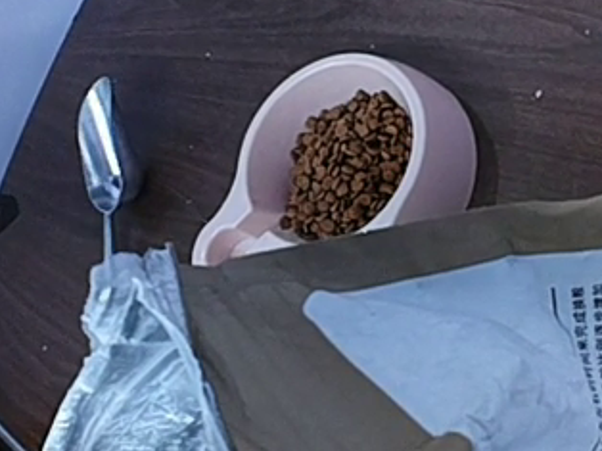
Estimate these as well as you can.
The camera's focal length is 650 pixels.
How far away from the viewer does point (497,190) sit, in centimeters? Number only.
38.5
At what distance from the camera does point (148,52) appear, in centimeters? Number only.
62.9
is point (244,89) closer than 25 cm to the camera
no
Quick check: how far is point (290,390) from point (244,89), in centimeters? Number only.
44.8
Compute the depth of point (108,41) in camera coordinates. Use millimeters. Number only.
681
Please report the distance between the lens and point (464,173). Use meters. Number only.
0.390
